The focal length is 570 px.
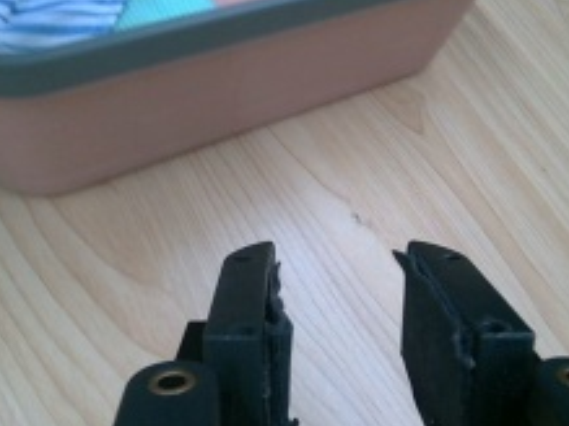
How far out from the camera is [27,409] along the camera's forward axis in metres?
0.201

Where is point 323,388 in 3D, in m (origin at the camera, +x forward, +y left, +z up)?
(0.227, -0.016, -0.072)

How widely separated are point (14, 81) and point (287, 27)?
9.5 cm

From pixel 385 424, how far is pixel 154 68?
0.534ft

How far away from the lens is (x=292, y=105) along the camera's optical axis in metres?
0.277

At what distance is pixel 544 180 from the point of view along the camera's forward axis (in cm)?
31.0

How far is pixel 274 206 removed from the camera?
265mm

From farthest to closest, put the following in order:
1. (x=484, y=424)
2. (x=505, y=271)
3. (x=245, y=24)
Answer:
(x=505, y=271), (x=245, y=24), (x=484, y=424)

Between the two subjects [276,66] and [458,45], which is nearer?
[276,66]

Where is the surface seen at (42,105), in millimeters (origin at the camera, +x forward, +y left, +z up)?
(184, 77, 34)

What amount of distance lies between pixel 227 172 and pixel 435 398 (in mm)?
198

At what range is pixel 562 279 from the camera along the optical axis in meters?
0.280

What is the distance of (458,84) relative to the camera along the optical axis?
1.091 feet

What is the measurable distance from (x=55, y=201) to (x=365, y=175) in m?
0.145

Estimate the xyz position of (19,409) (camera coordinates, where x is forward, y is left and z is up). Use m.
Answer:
(0.200, 0.096, -0.071)

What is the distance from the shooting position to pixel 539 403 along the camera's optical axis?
67 millimetres

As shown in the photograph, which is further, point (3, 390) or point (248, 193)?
point (248, 193)

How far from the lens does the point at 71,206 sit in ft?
0.799

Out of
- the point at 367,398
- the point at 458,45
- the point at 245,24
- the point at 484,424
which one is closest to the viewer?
the point at 484,424

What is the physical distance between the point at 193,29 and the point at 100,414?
0.140 meters

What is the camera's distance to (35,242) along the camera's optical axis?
232 millimetres

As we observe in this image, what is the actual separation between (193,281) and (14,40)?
12.6cm
